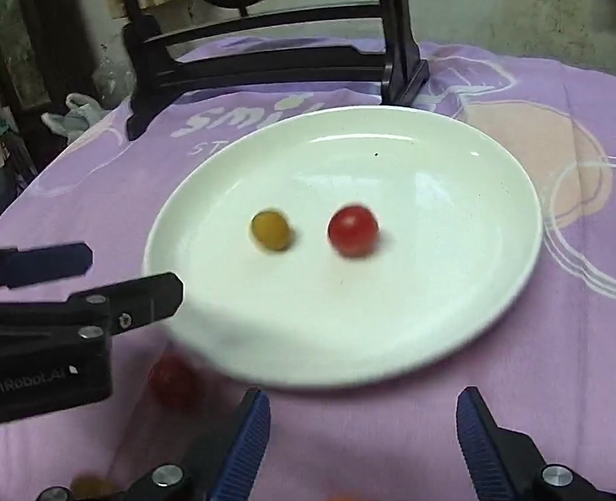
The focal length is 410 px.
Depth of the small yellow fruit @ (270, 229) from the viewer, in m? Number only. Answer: 0.263
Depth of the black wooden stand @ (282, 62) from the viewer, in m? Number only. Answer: 0.428
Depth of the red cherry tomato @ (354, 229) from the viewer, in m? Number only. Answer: 0.238
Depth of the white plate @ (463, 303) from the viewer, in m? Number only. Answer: 0.205
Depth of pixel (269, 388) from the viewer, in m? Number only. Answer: 0.209
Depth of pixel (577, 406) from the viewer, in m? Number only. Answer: 0.157
